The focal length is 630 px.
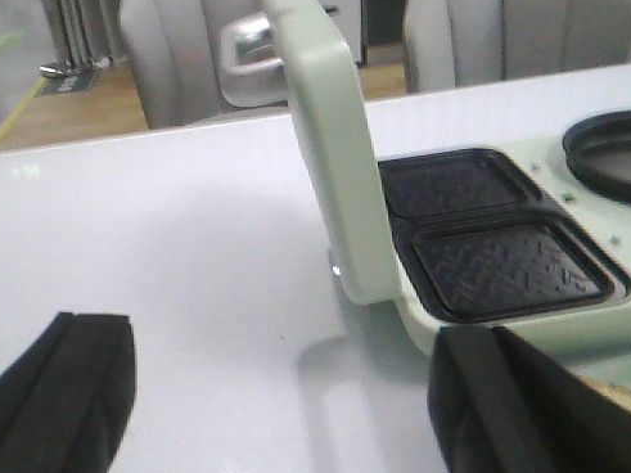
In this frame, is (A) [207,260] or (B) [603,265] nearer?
(B) [603,265]

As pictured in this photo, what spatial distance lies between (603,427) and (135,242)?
583 millimetres

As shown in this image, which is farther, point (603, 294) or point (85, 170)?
point (85, 170)

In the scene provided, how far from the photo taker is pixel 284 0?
0.410 meters

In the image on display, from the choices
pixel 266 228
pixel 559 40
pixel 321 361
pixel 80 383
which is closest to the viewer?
pixel 80 383

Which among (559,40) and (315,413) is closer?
(315,413)

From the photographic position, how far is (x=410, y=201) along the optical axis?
0.542m

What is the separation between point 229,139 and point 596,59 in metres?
0.875

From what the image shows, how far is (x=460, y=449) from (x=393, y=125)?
74.1 centimetres

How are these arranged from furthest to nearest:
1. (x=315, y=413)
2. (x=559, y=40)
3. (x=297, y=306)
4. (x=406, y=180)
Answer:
(x=559, y=40), (x=406, y=180), (x=297, y=306), (x=315, y=413)

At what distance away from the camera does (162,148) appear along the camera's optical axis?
2.663ft

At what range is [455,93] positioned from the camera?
0.888 m

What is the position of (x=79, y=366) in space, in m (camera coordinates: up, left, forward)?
(-0.020, 0.036, 0.095)

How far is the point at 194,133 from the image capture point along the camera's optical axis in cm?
84.5

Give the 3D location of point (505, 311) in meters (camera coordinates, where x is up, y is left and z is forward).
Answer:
(-0.046, -0.117, 0.398)

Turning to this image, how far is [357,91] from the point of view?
29.8 cm

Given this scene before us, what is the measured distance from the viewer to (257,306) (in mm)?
520

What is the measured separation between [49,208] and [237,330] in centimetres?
32.4

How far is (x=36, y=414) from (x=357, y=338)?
401 mm

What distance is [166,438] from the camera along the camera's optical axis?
1.358 ft

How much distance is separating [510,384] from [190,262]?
0.508 meters

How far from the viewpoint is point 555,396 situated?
88mm

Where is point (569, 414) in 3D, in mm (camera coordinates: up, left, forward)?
(-23, -33, 84)
